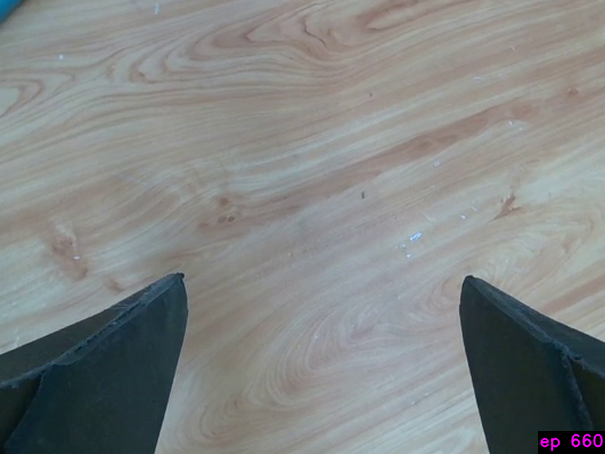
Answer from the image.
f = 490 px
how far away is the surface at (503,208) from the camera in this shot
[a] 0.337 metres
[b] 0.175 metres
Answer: a
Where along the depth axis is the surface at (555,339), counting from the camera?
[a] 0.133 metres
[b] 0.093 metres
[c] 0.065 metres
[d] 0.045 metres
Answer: b
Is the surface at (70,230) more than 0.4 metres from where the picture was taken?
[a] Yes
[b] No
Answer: b
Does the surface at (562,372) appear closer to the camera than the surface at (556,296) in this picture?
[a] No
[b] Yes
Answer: b
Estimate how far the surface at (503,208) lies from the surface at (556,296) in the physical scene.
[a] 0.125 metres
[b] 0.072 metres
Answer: b
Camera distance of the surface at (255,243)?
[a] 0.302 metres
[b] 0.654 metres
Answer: a
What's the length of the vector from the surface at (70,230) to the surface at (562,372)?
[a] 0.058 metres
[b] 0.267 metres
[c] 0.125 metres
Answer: b
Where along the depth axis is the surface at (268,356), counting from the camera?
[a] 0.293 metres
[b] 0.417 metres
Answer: a
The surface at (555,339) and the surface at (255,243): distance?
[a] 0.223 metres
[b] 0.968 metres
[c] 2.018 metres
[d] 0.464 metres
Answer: a
